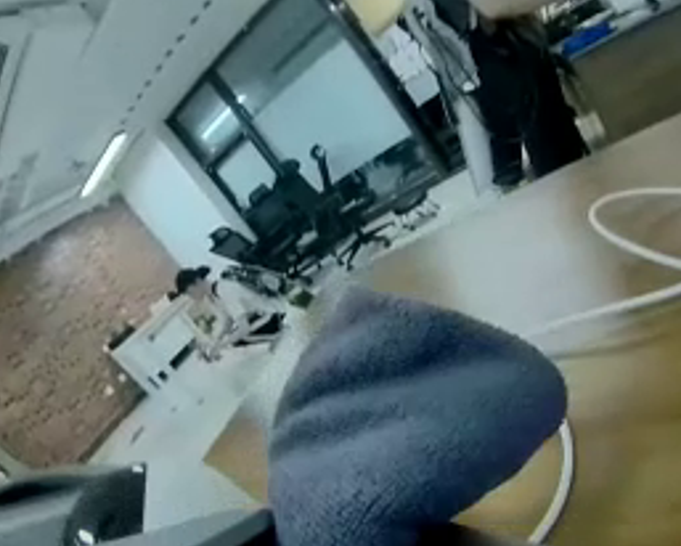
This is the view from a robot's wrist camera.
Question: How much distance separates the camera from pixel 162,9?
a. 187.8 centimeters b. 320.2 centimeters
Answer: b.

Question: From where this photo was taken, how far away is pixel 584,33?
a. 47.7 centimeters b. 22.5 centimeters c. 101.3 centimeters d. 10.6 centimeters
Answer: c.

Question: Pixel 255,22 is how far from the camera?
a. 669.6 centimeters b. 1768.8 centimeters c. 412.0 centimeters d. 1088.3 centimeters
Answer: c.

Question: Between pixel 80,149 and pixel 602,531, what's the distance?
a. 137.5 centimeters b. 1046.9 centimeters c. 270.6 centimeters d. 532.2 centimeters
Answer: d.

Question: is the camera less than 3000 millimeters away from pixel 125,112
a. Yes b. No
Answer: b.

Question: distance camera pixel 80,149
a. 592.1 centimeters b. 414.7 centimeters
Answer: b.

